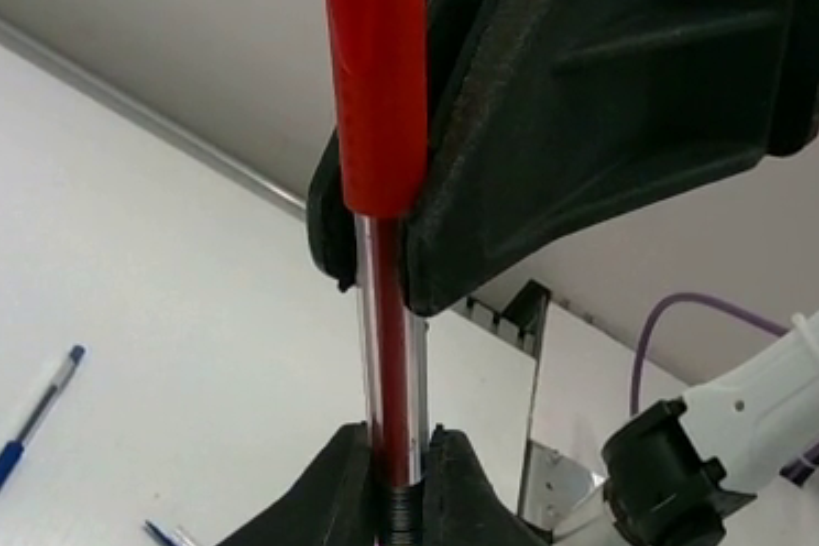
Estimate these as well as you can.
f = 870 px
Were the blue pen @ (9, 456) moved across to the gripper's other side, would it appear left of the gripper in the image?
(1) yes (2) no
=> 2
If the camera pans left, will the blue pen @ (9, 456) drift toward the middle of the frame?
(1) yes (2) no
=> 1
